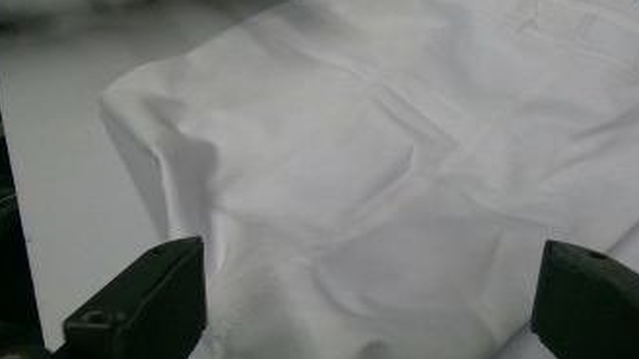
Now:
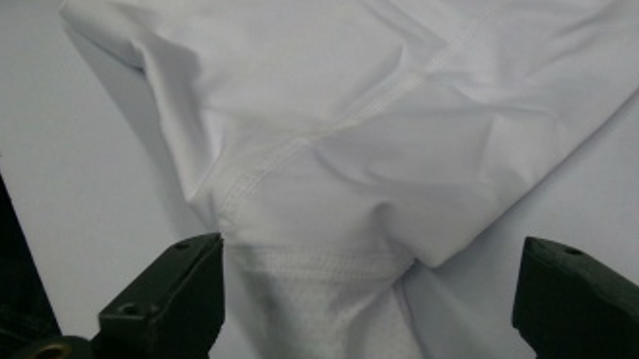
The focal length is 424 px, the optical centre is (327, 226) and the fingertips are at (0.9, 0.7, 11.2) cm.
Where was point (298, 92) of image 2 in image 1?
[307, 194]
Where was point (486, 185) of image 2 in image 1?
[490, 310]
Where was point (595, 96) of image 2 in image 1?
[612, 207]
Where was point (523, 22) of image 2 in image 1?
[538, 124]
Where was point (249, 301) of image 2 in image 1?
out of view
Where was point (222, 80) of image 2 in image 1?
[237, 177]
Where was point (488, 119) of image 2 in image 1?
[496, 233]
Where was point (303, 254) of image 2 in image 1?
out of view
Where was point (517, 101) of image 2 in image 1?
[529, 211]
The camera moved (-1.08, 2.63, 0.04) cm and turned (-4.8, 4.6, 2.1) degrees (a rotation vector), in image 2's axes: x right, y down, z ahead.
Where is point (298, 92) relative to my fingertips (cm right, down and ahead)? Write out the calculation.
In image 1: (307, 194)
Lens distortion: small
With the camera's turn undone = (307, 194) rotated by (4.8, -4.6, -2.1) degrees = (270, 159)
Shift in y = 159 - 92 = 67 px
Pixels from centre = 159 - 226 = -67 px
Depth = (focal length × move down - pixels from centre × move ahead) / shift = (424 × 2.63 - (-67) × 0.04) / 67 = (1115.12 - (-2.68)) / 67 = 1117.8 / 67 = 16.7 cm
Right of the camera = (x - centre x) × depth / focal length = (298 - 327) × 16.7 / 424 = -1.1 cm
Down from the camera = (y - centre y) × depth / focal length = (92 - 226) × 16.7 / 424 = -5.3 cm
Offset = (right, down, depth) - fingertips = (-1.1, -5.3, 16.7) - (0.9, 0.7, 11.2) = (-2.0, -6.0, 5.5) cm
Would closing now pinch that exact spot? no
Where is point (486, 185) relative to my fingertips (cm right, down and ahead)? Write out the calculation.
In image 1: (490, 310)
Lens distortion: small
With the camera's turn undone = (490, 310) rotated by (4.8, -4.6, -2.1) degrees = (452, 267)
Shift in y = 267 - 185 = 82 px
Pixels from centre = 267 - 226 = 41 px
Depth = (focal length × move down - pixels from centre × move ahead) / shift = (424 × 2.63 - 41 × 0.04) / 82 = (1115.12 - 1.64) / 82 = 1113.48 / 82 = 13.6 cm
Right of the camera = (x - centre x) × depth / focal length = (486 - 327) × 13.6 / 424 = 5.1 cm
Down from the camera = (y - centre y) × depth / focal length = (185 - 226) × 13.6 / 424 = -1.3 cm
Offset = (right, down, depth) - fingertips = (5.1, -1.3, 13.6) - (0.9, 0.7, 11.2) = (4.2, -2.0, 2.4) cm
Would closing now pinch that exact spot? no
